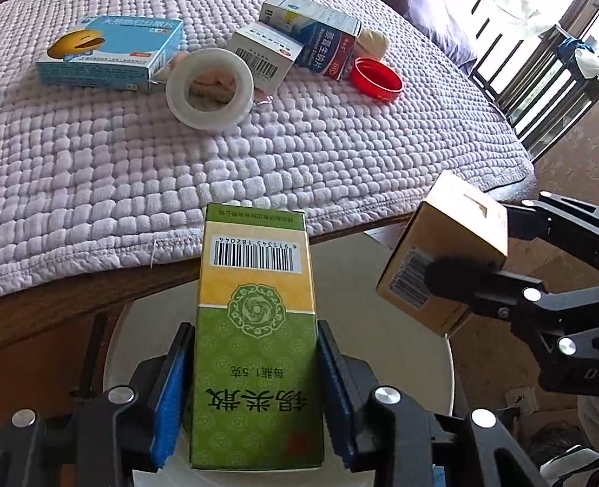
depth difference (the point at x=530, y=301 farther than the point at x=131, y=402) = 3.4 centimetres
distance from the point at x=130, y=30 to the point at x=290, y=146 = 15.1 centimetres
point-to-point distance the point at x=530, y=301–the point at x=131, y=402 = 13.5 centimetres
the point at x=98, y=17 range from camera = 18.5 centimetres
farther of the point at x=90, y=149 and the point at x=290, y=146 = the point at x=290, y=146
